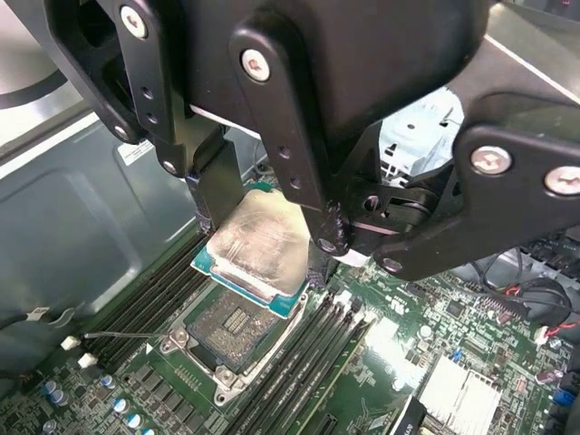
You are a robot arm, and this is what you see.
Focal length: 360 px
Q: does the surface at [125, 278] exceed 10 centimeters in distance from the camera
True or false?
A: true
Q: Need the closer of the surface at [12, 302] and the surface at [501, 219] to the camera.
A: I'd say the surface at [501, 219].
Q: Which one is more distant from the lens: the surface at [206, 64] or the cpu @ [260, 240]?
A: It would be the cpu @ [260, 240].
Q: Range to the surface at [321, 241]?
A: 11.4 centimeters, roughly.
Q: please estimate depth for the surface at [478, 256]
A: 8.4 centimeters.
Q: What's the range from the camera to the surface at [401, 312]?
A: It's roughly 28.4 centimeters from the lens.
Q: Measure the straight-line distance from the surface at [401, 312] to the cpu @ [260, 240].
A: Roughly 18.2 centimeters in a straight line.
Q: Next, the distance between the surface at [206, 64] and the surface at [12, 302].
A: approx 22.4 centimeters
